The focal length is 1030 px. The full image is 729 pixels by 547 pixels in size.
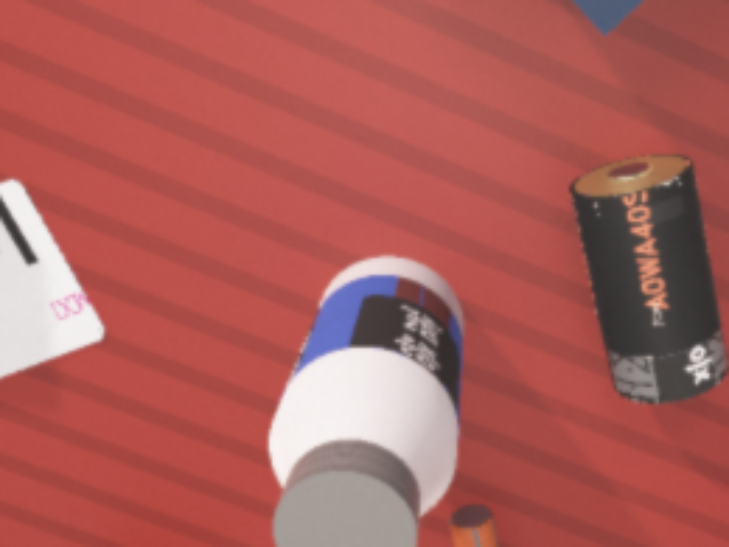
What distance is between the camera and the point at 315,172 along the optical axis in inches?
11.69

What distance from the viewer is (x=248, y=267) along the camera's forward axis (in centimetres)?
31.0

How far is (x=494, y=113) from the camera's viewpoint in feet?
0.935

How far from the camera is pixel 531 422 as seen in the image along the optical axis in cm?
31.7

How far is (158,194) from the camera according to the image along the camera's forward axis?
0.305m

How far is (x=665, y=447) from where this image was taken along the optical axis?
12.41 inches
